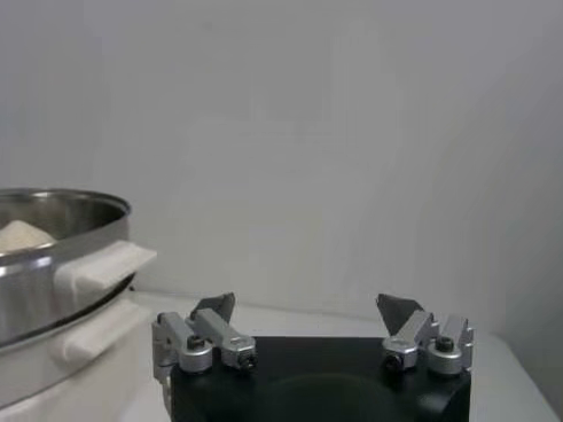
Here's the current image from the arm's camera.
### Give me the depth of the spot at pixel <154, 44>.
About 61.7 cm from the camera.

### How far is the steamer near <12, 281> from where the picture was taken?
Approximately 28.2 cm.

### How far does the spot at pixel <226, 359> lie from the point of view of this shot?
It's roughly 14.6 cm from the lens.

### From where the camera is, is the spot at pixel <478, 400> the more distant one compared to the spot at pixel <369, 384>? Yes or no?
Yes

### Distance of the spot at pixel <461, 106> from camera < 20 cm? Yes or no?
No

